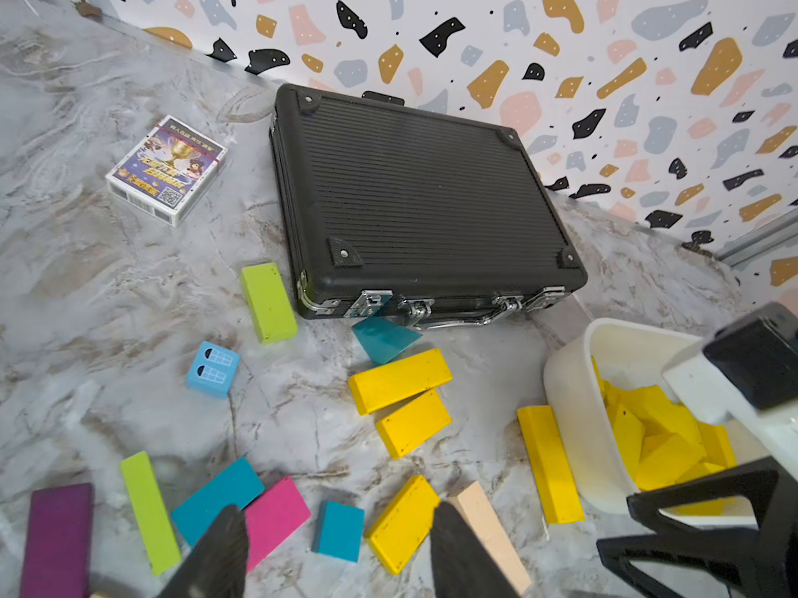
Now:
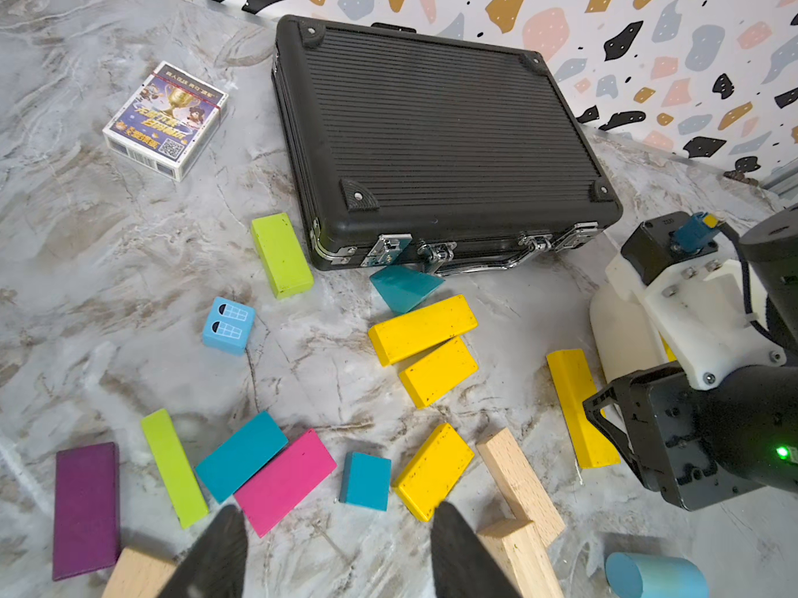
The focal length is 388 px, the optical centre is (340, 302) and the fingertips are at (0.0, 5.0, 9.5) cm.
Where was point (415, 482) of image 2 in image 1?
[387, 533]
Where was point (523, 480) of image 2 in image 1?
[492, 534]
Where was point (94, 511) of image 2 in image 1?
[65, 554]
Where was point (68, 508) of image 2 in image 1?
[38, 549]
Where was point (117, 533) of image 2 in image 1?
[86, 577]
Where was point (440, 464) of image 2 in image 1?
[412, 516]
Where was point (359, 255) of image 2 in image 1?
[342, 307]
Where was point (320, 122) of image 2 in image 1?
[311, 182]
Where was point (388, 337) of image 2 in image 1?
[367, 386]
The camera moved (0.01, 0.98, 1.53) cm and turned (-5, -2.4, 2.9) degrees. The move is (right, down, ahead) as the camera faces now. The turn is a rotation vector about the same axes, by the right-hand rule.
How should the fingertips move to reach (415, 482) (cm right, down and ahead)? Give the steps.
In image 1: (387, 533)
Lens distortion: small
Corrected for the turn = (387, 533) rotated by (5, 2.4, -2.9) degrees = (411, 488)
Parallax in y = 488 − 482 = 6 px, too small to triangulate
Depth ≈ 26.0 cm
Right of the camera ≈ 5.1 cm
Down from the camera ≈ 11.2 cm
From the fingertips = (right, down, depth) − fingertips = (5.1, 11.2, 26.0) − (0.0, 5.0, 9.5) = (5.1, 6.2, 16.5) cm
Would closing now pinch that exact spot? no
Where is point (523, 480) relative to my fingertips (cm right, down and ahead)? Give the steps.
In image 1: (492, 534)
Lens distortion: small
Corrected for the turn = (492, 534) rotated by (5, 2.4, -2.9) degrees = (514, 486)
Parallax in x = 514 − 523 = -9 px, too small to triangulate
Depth ≈ 28.3 cm
Right of the camera ≈ 13.4 cm
Down from the camera ≈ 12.1 cm
From the fingertips = (right, down, depth) − fingertips = (13.4, 12.1, 28.3) − (0.0, 5.0, 9.5) = (13.4, 7.1, 18.8) cm
Would closing now pinch that exact spot? no
